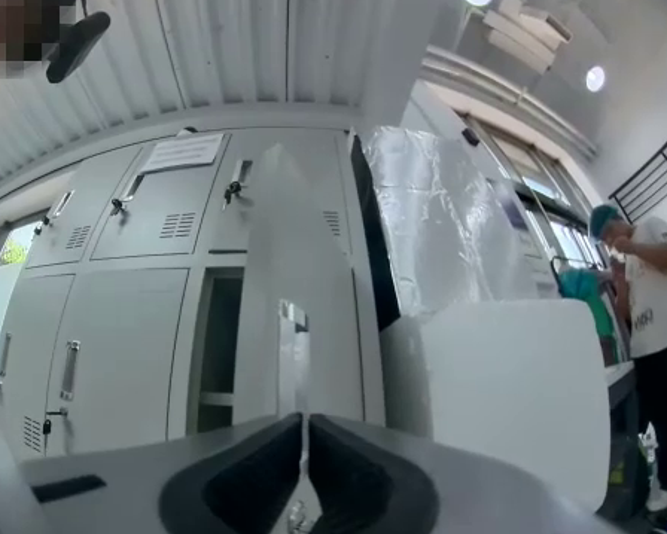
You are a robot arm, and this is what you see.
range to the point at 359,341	34 centimeters
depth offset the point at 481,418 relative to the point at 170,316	-6 centimeters
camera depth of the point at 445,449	6 centimeters
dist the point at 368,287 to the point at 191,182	46 centimeters
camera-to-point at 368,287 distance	39 centimeters
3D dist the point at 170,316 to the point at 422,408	42 centimeters
